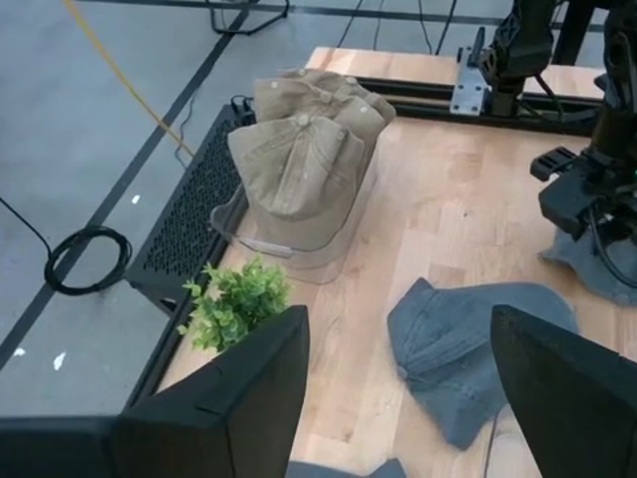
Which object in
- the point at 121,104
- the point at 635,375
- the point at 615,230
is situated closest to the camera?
the point at 635,375

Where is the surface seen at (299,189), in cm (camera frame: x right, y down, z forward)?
(-2.2, -6.2, 53.9)

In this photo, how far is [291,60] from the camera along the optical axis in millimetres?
2525

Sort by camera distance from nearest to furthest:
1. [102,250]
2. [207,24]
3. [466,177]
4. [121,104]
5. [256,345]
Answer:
1. [256,345]
2. [466,177]
3. [102,250]
4. [121,104]
5. [207,24]

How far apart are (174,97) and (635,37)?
8.144ft

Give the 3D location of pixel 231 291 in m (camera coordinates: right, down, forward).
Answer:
(-0.091, 0.056, 0.465)

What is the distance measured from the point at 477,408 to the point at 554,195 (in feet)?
0.778

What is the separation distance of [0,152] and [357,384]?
259.8 centimetres

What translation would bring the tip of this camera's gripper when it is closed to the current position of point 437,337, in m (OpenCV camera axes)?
(0.114, 0.091, 0.365)

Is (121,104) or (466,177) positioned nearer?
(466,177)

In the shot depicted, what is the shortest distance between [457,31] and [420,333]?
2437mm

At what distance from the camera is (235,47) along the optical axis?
2678 mm

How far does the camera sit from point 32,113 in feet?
8.335

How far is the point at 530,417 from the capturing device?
0.271ft

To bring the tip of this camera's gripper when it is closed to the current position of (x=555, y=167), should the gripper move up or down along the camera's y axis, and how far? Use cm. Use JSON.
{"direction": "up", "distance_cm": 10.4}

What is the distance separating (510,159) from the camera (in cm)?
66.7

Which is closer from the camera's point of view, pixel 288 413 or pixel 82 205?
pixel 288 413

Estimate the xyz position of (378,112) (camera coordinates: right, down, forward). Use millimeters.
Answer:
(79, -164, 553)

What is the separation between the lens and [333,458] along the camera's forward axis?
1.562ft

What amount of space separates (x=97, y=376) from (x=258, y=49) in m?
1.992

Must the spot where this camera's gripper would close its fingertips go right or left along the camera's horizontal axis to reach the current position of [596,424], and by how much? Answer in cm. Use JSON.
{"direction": "right", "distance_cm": 2.3}

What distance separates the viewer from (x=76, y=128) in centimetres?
239.9

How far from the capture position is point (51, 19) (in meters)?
3.154

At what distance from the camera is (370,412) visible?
0.496 meters

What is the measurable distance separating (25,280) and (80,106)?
113.0 cm

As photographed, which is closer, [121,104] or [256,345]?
[256,345]

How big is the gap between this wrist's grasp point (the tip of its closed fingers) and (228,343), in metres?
0.370
